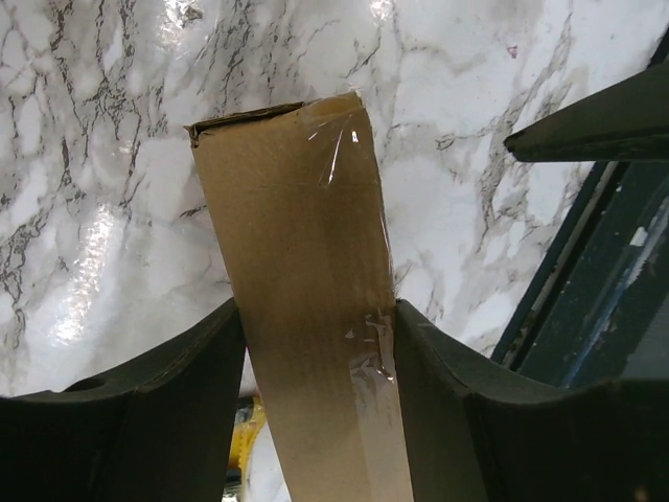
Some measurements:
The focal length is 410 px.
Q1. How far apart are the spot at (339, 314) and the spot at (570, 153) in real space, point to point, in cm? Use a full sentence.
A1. The real-world distance between the spot at (339, 314) and the spot at (570, 153) is approximately 8.1 centimetres.

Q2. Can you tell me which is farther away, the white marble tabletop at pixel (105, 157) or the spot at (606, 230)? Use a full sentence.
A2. Of the two, the white marble tabletop at pixel (105, 157) and the spot at (606, 230), the farther is the spot at (606, 230).

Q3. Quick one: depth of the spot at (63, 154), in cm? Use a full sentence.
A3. From the lens, the spot at (63, 154) is about 18.3 centimetres away.

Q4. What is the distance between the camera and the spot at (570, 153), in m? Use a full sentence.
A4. The spot at (570, 153) has a depth from the camera of 0.106 metres.

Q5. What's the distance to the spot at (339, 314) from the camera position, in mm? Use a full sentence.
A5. The camera sees the spot at (339, 314) at a depth of 135 millimetres.

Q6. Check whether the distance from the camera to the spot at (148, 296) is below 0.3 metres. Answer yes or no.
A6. Yes

